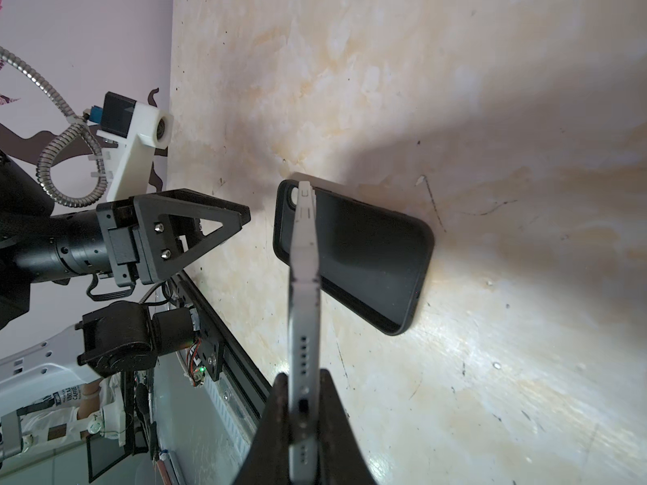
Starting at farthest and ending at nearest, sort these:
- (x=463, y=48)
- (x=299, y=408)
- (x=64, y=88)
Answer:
(x=64, y=88) > (x=463, y=48) > (x=299, y=408)

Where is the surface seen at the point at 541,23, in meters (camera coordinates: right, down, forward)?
(0.097, -0.092, 0.126)

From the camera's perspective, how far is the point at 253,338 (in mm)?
330

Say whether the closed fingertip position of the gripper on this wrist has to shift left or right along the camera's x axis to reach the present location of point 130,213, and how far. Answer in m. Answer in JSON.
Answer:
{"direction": "left", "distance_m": 0.151}

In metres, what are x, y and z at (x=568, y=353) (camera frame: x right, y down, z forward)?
(0.106, 0.045, 0.129)

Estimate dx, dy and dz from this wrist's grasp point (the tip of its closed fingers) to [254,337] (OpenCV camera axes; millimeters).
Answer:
(-76, 60, 232)

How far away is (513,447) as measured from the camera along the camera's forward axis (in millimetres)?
147

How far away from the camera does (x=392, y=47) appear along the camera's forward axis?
17.6 centimetres

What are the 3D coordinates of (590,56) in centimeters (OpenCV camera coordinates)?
(10.8, -7.1, 11.6)

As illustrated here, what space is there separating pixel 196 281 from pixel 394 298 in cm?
39.3

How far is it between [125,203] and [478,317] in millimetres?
264

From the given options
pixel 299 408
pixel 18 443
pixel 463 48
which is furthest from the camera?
pixel 18 443

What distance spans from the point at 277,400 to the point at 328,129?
0.634 feet

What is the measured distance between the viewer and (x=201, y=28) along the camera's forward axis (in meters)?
0.396

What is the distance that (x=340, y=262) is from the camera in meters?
0.218

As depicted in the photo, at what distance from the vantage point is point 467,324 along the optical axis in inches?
6.20

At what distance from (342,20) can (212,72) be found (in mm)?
256

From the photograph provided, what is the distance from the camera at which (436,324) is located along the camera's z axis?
17.0cm

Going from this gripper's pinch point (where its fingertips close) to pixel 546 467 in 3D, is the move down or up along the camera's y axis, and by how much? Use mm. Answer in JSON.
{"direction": "down", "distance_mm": 50}

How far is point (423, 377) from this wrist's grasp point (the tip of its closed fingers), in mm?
112

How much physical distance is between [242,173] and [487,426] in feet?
1.012

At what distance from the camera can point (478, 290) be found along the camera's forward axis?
152 mm

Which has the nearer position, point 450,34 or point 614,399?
point 614,399

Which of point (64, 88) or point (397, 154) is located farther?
point (64, 88)

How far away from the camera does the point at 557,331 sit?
13.1 centimetres

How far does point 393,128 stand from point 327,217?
0.262ft

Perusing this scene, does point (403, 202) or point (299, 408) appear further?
point (403, 202)
